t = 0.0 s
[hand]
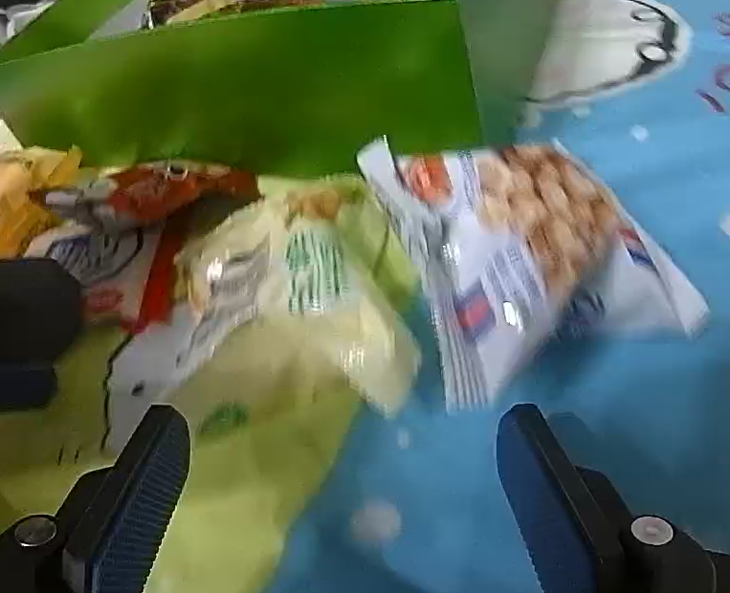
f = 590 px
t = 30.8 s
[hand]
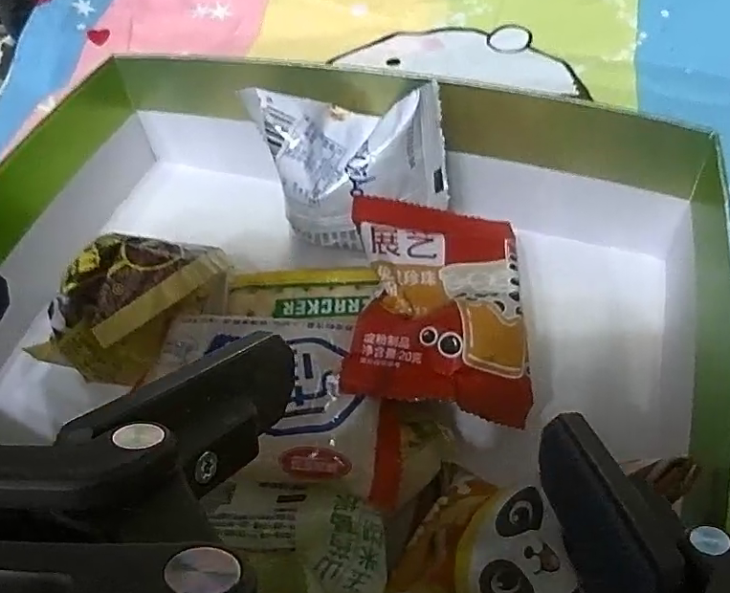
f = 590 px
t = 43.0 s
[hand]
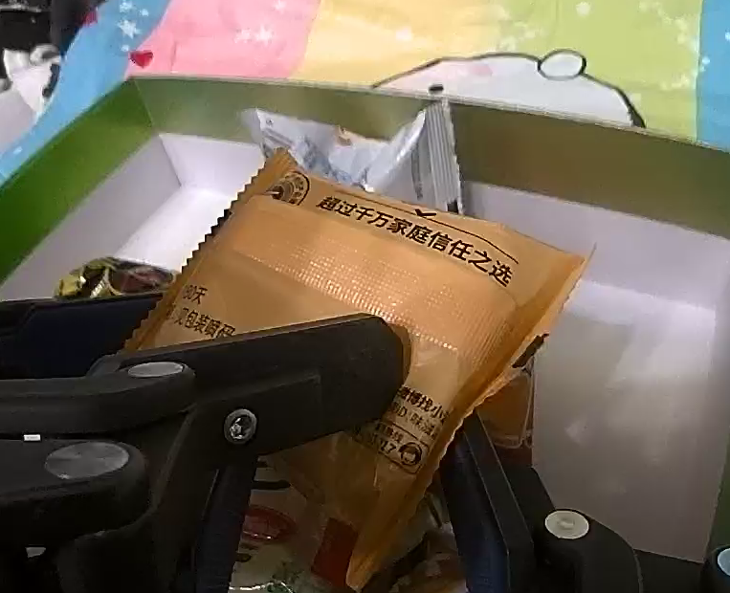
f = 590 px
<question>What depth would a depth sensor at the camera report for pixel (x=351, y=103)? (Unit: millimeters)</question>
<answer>Approximately 206 mm.</answer>
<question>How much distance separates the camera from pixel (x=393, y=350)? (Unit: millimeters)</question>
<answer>Approximately 101 mm.</answer>
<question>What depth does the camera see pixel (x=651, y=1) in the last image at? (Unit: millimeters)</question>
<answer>Approximately 289 mm.</answer>
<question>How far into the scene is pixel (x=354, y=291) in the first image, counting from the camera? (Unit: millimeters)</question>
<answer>Approximately 142 mm.</answer>
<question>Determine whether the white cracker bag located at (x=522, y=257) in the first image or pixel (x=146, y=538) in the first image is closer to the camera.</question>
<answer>Pixel (x=146, y=538) in the first image.</answer>
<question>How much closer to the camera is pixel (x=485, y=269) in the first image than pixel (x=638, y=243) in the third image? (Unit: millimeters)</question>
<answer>68 mm.</answer>
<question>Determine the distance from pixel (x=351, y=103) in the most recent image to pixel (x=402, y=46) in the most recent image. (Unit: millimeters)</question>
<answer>Approximately 171 mm.</answer>
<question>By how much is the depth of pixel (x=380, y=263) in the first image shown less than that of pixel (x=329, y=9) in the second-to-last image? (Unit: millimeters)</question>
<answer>175 mm.</answer>
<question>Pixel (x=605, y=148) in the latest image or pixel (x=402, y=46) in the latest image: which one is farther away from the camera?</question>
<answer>Pixel (x=402, y=46) in the latest image.</answer>
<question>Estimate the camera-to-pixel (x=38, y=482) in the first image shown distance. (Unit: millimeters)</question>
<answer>Approximately 165 mm.</answer>
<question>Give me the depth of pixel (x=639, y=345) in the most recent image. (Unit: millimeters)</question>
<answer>Approximately 194 mm.</answer>
